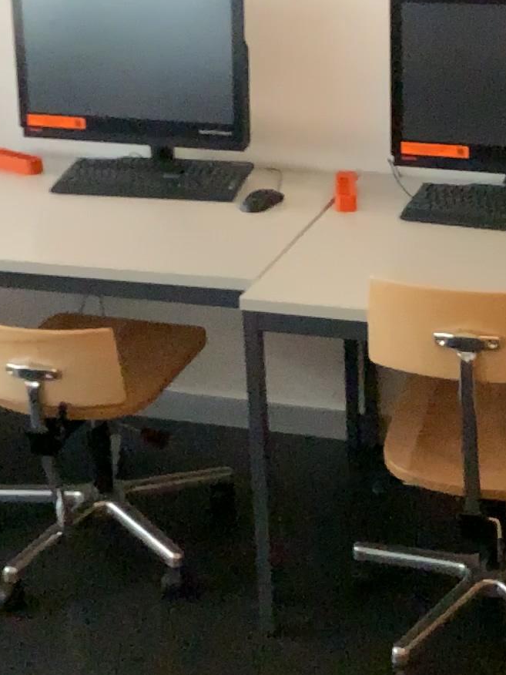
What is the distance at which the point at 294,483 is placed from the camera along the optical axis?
3031 millimetres

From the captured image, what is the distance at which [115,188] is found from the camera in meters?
2.94

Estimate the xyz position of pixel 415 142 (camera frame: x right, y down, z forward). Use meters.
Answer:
(0.35, -0.42, 2.62)

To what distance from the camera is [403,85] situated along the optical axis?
2593mm

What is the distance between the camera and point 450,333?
6.78 ft

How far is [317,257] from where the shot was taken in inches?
95.6

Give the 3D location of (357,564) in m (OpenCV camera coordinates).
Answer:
(0.23, 0.48, 2.70)

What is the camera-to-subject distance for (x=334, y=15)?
9.25ft

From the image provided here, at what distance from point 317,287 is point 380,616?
2.41 feet

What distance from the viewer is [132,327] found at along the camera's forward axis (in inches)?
104

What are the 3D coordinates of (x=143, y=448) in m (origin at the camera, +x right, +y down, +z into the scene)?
(-0.27, 0.28, 3.20)

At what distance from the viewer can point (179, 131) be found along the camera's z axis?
2.89 metres

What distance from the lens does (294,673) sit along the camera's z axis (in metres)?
2.44
